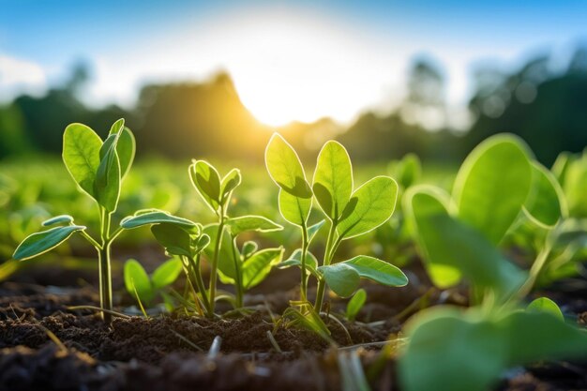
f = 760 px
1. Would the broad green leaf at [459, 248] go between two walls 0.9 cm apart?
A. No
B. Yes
A. No
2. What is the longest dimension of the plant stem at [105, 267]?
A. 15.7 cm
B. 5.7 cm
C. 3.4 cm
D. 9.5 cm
B. 5.7 cm
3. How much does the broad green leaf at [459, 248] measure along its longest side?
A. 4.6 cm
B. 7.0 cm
A. 4.6 cm
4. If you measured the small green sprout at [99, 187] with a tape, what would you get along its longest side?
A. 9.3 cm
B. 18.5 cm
A. 9.3 cm
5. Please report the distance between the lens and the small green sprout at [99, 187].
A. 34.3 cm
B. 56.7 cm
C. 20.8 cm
A. 34.3 cm
